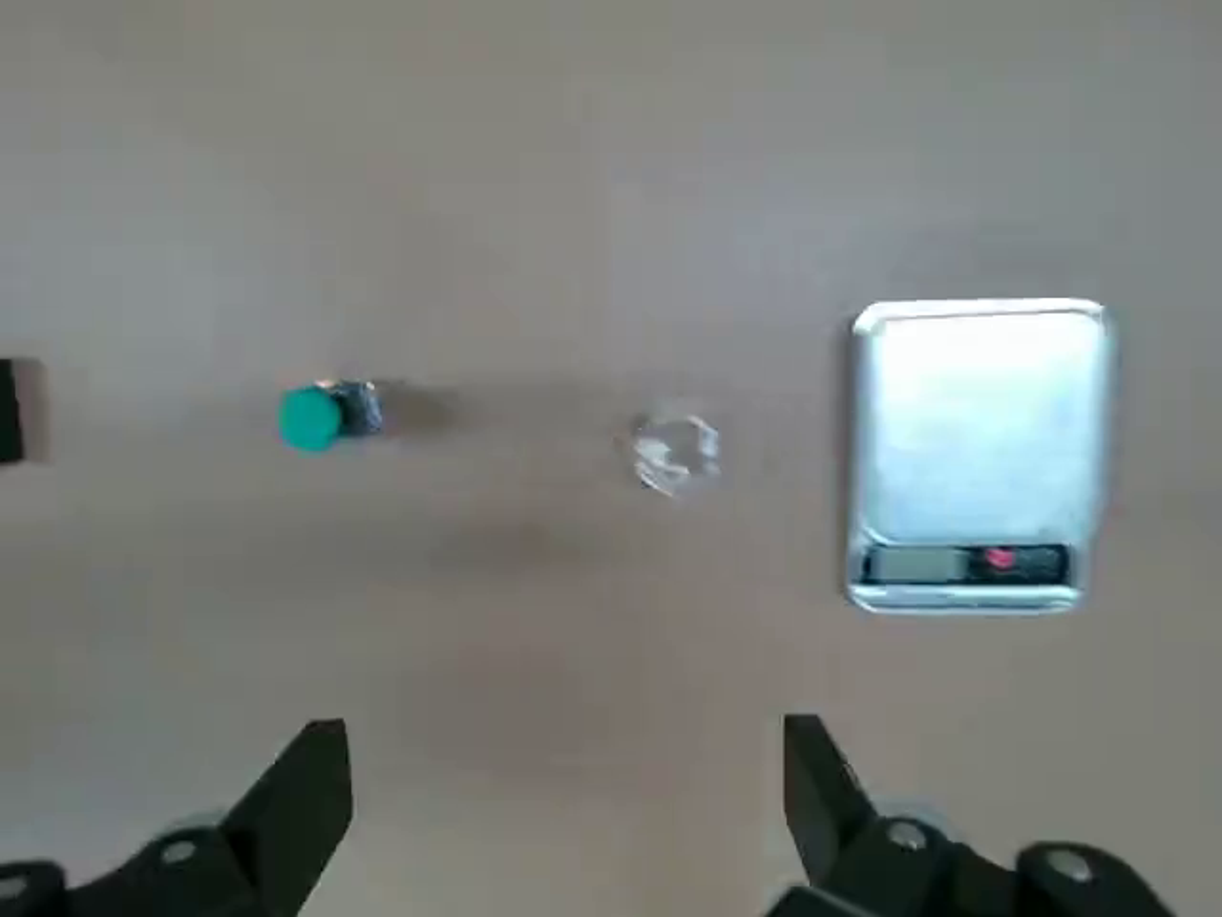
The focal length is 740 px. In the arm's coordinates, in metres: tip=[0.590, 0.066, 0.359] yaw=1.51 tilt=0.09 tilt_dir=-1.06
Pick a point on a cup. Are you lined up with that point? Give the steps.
Cup: pixel (673, 453)
Going straight down, the gripper lands at: (643, 455)
Gap right in the picture ≈ 0.019 m
Gap up in the picture ≈ 0.001 m
Picture right, in the arm's axes = (cos(yaw), sin(yaw)) = (cos(1.51), sin(1.51)) = (0.061, 0.998)
Picture up, in the arm's axes = (-sin(yaw), cos(yaw)) = (-0.998, 0.061)
Move = gap right × picture right + gap up × picture up = 0.019 × (0.061, 0.998) + 0.001 × (-0.998, 0.061) = (0.000, 0.019) m
New position = tip + move = (0.590, 0.066) + (0.000, 0.019) = (0.590, 0.085) m
Length of the move = √(0.000² + 0.019²) = 0.019 m
Lined up (within 0.02 m)? 0.019 < 0.02, so yes
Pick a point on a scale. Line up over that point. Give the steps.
Scale: pixel (978, 453)
Going straight down, the gripper lands at: (643, 455)
Gap right in the picture ≈ 0.210 m
Gap up in the picture ≈ 0.007 m
Picture right, in the arm's axes = (cos(yaw), sin(yaw)) = (cos(1.51), sin(1.51)) = (0.061, 0.998)
Picture up, in the arm's axes = (-sin(yaw), cos(yaw)) = (-0.998, 0.061)
Move = gap right × picture right + gap up × picture up = 0.210 × (0.061, 0.998) + 0.007 × (-0.998, 0.061) = (0.006, 0.210) m
New position = tip + move = (0.590, 0.066) + (0.006, 0.210) = (0.596, 0.276) m
Length of the move = √(0.006² + 0.210²) = 0.210 m
Lined up to begin with (within 0.02 m)? 0.210 ≥ 0.02, so no
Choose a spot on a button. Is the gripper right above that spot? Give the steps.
Button: pixel (319, 419)
Going straight down, the gripper lands at: (643, 455)
Gap right in the picture ≈ -0.188 m
Gap up in the picture ≈ 0.034 m
Picture right, in the arm's axes = (cos(yaw), sin(yaw)) = (cos(1.51), sin(1.51)) = (0.061, 0.998)
Picture up, in the arm's axes = (-sin(yaw), cos(yaw)) = (-0.998, 0.061)
Move = gap right × picture right + gap up × picture up = -0.188 × (0.061, 0.998) + 0.034 × (-0.998, 0.061) = (-0.045, -0.186) m
New position = tip + move = (0.590, 0.066) + (-0.045, -0.186) = (0.545, -0.120) m
Length of the move = √((-0.045)² + (-0.186)²) = 0.191 m
Lined up (within 0.02 m)? 0.191 ≥ 0.02, so no
